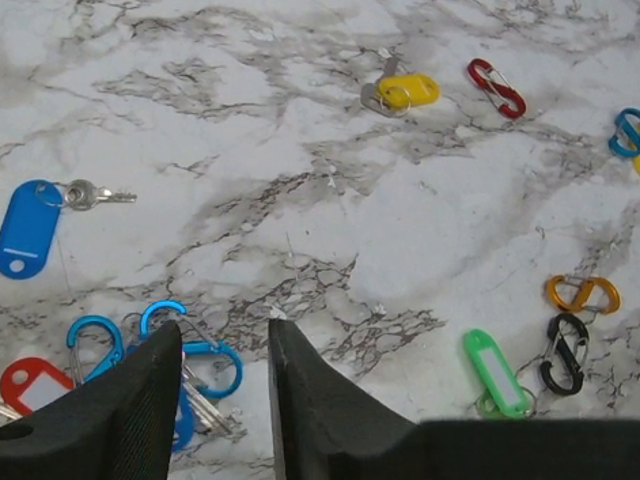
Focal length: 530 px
Which of the blue key tag near (x=23, y=244) or the red S-clip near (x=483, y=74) would a ball rolled straight from the camera at constant speed hit first, if aimed at each in turn? Answer: The blue key tag.
If the picture were rotated 90 degrees clockwise, would the blue key tag near (x=23, y=244) appear above or below the red S-clip? Answer: Above.
For an arm entering from the left edge of the camera's view, which of the blue clip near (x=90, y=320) or the red S-clip is first in line? Answer: The blue clip.
In a depth map from this camera where larger values mean farther, would the blue key tag near (x=23, y=244) have a smaller value than the red S-clip? Answer: Yes.
In a selfie-style mirrored version of this photo, is the blue clip on the right side? Answer: Yes.
Suppose a robot drags the blue key tag near (x=23, y=244) a little to the right. Relative to the image, is that away from the centre or toward the centre? Answer: Toward the centre.
